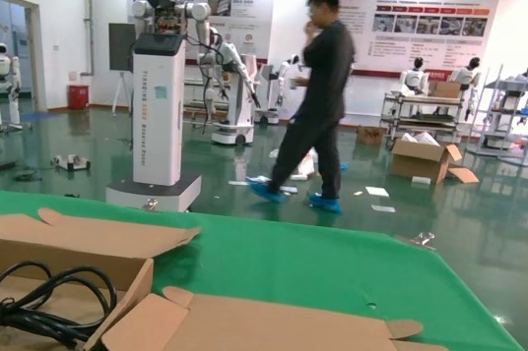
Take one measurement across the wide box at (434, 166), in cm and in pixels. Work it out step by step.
Real size ~ 41.0 cm
Edge pixels: (433, 183), (437, 146)
Size in pixels = sqrt((437 - 433)**2 + (183 - 146)**2) = 37 px
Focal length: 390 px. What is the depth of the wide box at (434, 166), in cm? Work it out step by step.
Distance from the camera = focal length * real size / size in pixels = 390 * 41.0 / 37 = 432.2 cm
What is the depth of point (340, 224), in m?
2.954
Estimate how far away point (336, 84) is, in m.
2.643
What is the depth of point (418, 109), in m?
5.927
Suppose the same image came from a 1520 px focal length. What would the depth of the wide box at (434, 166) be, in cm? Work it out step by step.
Distance from the camera = focal length * real size / size in pixels = 1520 * 41.0 / 37 = 1684.3 cm
